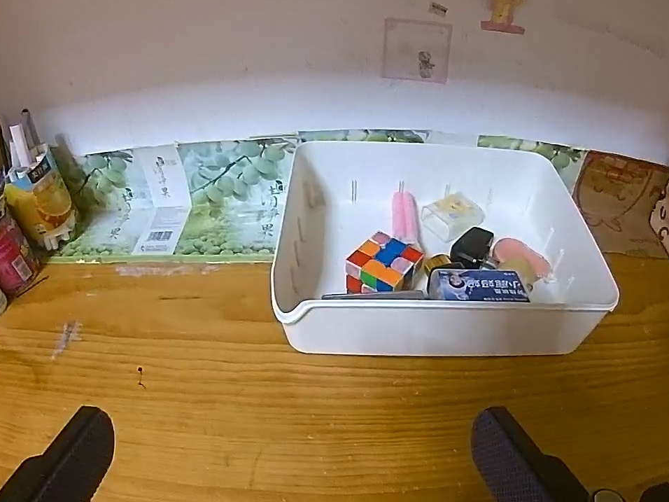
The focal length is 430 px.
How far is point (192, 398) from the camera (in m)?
0.38
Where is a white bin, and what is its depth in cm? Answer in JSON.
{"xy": [343, 183], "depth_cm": 51.9}
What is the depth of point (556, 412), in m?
0.32
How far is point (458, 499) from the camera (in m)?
0.29
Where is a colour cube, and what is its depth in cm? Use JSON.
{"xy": [382, 265], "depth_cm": 38.8}
